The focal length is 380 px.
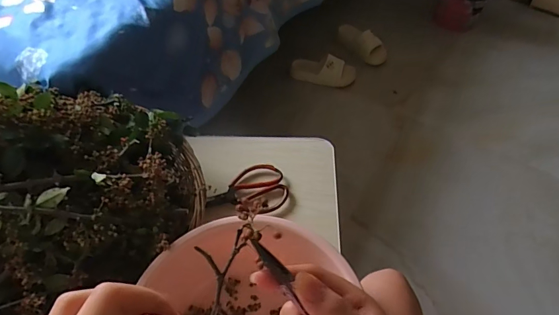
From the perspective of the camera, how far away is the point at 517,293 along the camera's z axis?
3.534 feet

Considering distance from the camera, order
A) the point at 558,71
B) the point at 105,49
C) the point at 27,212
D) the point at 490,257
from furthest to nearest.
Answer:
the point at 558,71 → the point at 490,257 → the point at 105,49 → the point at 27,212

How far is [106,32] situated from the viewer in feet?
2.597

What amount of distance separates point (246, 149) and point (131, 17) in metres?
0.391

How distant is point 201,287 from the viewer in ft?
2.037

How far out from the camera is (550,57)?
159.2 centimetres

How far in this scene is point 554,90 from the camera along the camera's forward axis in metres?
1.569

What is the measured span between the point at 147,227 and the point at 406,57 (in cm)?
122.7

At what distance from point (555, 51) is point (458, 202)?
36.26 inches

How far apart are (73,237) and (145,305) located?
1.270 feet

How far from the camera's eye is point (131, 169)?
59.2 cm

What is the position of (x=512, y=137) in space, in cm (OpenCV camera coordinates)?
(87.9, -7.4, 143.9)

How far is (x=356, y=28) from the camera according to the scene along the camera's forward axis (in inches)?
59.95

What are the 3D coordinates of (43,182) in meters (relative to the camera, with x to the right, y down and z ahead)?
(-0.326, 0.034, 0.526)

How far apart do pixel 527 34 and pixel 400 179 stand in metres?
0.988

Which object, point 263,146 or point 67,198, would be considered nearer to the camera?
point 67,198

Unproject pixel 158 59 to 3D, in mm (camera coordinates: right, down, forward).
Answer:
(-280, -228, 886)

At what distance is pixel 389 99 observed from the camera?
1429 mm

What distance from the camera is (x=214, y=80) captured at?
1074 millimetres

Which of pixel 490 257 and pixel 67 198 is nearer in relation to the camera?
pixel 67 198

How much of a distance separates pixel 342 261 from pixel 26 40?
2.488 ft

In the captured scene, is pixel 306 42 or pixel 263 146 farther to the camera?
pixel 306 42

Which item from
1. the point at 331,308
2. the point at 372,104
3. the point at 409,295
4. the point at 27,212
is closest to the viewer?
the point at 331,308
